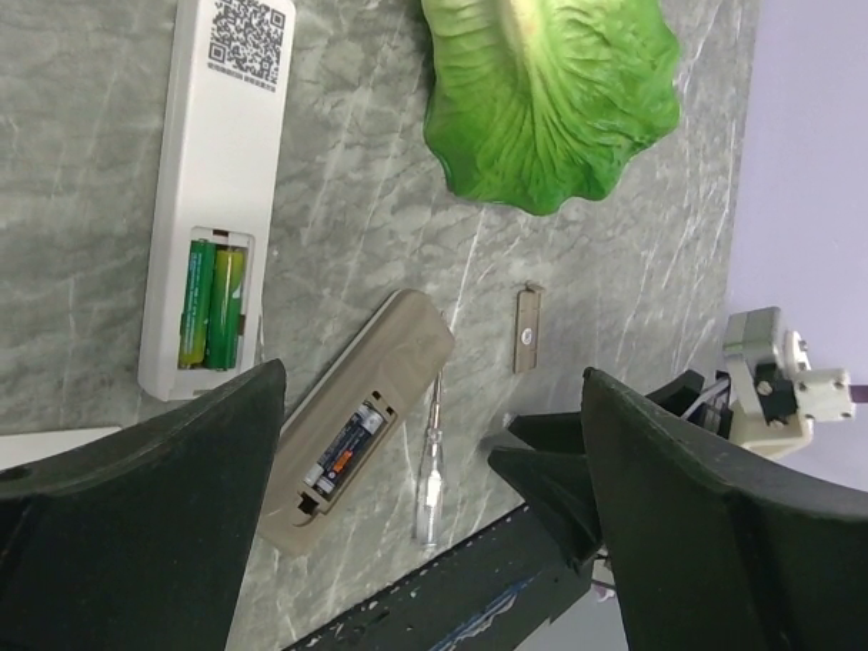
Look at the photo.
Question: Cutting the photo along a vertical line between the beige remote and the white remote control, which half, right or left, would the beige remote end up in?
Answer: right

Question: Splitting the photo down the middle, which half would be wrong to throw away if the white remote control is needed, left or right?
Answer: left

